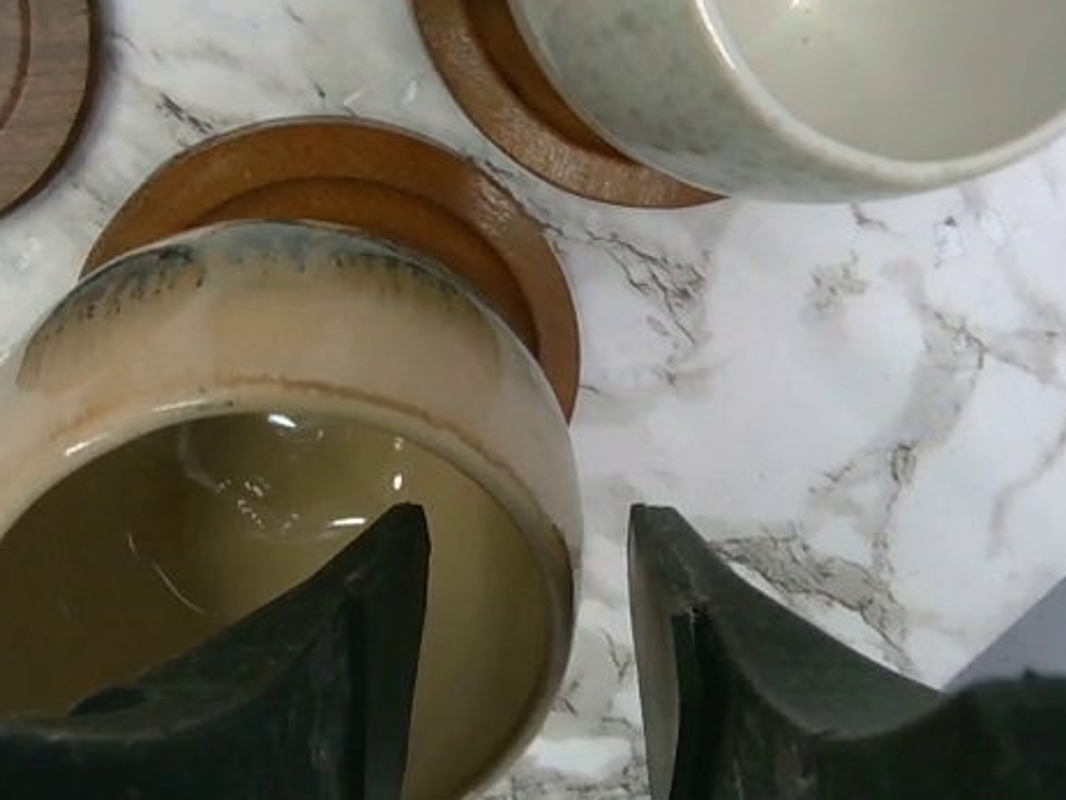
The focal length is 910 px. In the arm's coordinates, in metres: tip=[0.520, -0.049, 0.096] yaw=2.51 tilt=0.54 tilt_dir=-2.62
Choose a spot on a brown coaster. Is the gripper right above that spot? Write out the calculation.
Brown coaster: at (485, 63)
Spot straight below the gripper: (528, 519)
Error right in the image ≈ 0.006 m (as if seen from straight overhead; perspective puts the point's pixel left of the landing spot)
Error up in the image ≈ 0.069 m
Image right, in the arm's axes = (cos(yaw), sin(yaw)) = (cos(2.51), sin(2.51)) = (-0.807, 0.590)
Image up, in the arm's axes = (-sin(yaw), cos(yaw)) = (-0.590, -0.807)
Move = error right × image right + error up × image up = 0.006 × (-0.807, 0.590) + 0.069 × (-0.590, -0.807) = (-0.046, -0.052) m
Target = tip + move = (0.520, -0.049) + (-0.046, -0.052) = (0.474, -0.101) m
Distance to move = √((-0.046)² + (-0.052)²) = 0.069 m
Lined up (within 0.02 m)? 0.069 ≥ 0.02, so no
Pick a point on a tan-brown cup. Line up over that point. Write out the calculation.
Tan-brown cup: at (238, 390)
Spot straight below the gripper: (528, 519)
Error right in the image ≈ -0.039 m
Error up in the image ≈ 0.035 m
Image right, in the arm's axes = (cos(yaw), sin(yaw)) = (cos(2.51), sin(2.51)) = (-0.807, 0.590)
Image up, in the arm's axes = (-sin(yaw), cos(yaw)) = (-0.590, -0.807)
Move = error right × image right + error up × image up = -0.039 × (-0.807, 0.590) + 0.035 × (-0.590, -0.807) = (0.011, -0.051) m
Target = tip + move = (0.520, -0.049) + (0.011, -0.051) = (0.531, -0.100) m
Distance to move = √(0.011² + (-0.051)²) = 0.052 m
Lined up already (within 0.02 m)? 0.052 ≥ 0.02, so no
